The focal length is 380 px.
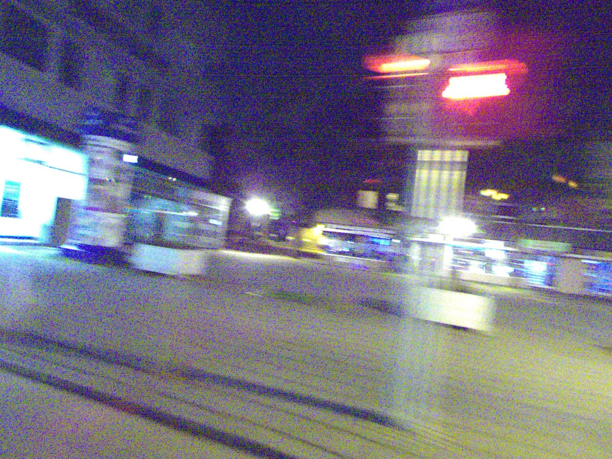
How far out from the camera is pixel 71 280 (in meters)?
7.52

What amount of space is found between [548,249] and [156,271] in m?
26.9

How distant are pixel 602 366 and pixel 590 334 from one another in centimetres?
381

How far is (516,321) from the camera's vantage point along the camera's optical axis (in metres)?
9.73

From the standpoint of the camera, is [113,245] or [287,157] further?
[287,157]

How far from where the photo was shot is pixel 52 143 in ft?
40.8

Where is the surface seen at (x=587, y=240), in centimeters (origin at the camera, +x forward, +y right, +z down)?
(2600, 1922, 69)

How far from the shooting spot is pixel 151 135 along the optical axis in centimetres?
1684

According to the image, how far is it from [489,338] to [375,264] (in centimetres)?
2436

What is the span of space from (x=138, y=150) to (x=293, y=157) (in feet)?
34.4

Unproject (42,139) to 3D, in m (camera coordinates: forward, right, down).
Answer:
(12.05, -8.44, -2.76)

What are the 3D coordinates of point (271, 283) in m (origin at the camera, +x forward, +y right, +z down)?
(11.06, -1.04, 1.54)

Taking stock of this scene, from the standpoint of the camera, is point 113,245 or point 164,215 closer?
point 113,245

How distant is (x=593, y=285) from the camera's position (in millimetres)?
29062

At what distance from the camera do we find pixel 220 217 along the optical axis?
24605 millimetres

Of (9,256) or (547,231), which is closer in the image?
(9,256)

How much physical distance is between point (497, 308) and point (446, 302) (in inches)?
225

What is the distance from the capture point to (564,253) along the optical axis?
86.4 feet

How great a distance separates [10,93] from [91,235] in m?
4.99

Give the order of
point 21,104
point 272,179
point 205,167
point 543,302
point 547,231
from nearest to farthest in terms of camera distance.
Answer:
point 21,104
point 543,302
point 205,167
point 272,179
point 547,231

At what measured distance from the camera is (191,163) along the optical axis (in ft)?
64.5

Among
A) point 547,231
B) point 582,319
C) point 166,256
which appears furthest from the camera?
point 547,231

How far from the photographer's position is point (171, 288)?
7.98 metres
